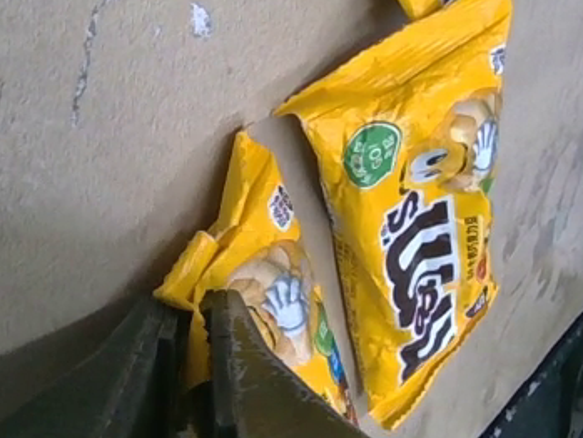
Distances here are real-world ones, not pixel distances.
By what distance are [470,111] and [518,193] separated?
0.144 m

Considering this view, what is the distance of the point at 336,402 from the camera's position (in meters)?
0.181

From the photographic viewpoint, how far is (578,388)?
17.93 inches

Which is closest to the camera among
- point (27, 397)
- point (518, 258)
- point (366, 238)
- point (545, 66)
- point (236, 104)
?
point (27, 397)

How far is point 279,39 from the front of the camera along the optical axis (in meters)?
0.158

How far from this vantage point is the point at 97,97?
0.124 meters

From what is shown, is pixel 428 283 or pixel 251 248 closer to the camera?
pixel 251 248

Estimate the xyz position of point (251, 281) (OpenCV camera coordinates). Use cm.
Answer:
(-0.9, 1.3, 14.9)

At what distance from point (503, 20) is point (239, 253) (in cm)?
8.9

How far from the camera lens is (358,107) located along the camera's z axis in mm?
161

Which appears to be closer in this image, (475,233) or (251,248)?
(251,248)

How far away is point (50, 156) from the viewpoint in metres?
0.120

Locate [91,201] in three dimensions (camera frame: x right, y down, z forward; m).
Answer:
(-0.037, -0.003, 0.129)

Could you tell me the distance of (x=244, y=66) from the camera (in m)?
0.152

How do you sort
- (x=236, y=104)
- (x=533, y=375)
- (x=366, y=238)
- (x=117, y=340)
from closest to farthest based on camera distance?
(x=117, y=340) < (x=236, y=104) < (x=366, y=238) < (x=533, y=375)

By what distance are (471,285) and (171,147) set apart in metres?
0.118

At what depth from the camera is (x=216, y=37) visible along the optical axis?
0.143 m

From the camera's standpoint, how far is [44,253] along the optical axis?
12.4 centimetres

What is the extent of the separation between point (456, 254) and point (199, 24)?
4.12 inches

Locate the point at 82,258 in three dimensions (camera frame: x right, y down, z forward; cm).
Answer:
(-3.9, 0.7, 13.1)

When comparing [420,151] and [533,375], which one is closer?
[420,151]

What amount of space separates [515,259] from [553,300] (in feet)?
0.288

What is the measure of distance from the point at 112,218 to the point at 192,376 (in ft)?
0.109
